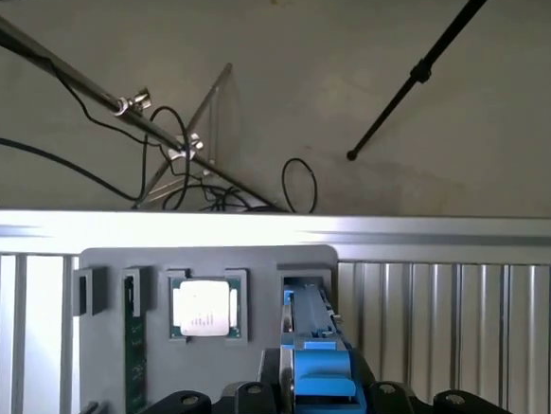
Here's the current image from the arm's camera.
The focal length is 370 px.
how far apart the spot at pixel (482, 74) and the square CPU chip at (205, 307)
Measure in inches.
48.2 inches.
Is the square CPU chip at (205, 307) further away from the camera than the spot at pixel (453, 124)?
No.
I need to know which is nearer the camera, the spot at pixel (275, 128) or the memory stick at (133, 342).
The memory stick at (133, 342).
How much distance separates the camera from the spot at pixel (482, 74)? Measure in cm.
115.7 centimeters.
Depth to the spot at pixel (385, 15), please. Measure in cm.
117.2 centimeters.
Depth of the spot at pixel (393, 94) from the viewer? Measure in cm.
115.8 centimeters.
